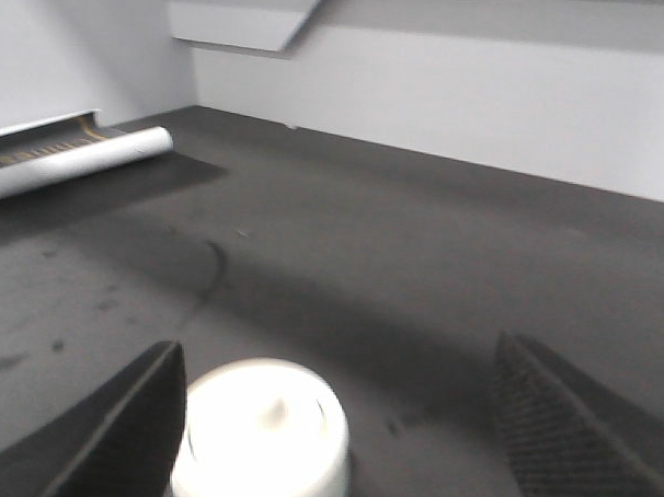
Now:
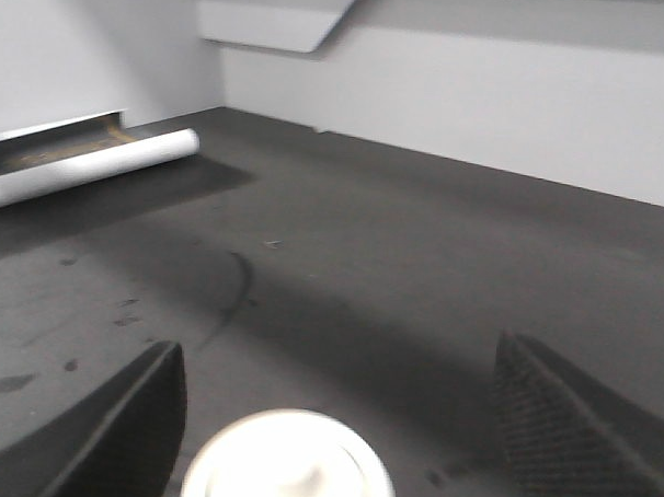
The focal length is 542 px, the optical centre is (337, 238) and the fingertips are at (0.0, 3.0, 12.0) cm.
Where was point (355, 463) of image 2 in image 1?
[318, 405]
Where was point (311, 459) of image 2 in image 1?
[278, 394]
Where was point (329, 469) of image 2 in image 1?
[293, 402]
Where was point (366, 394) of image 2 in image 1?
[333, 360]
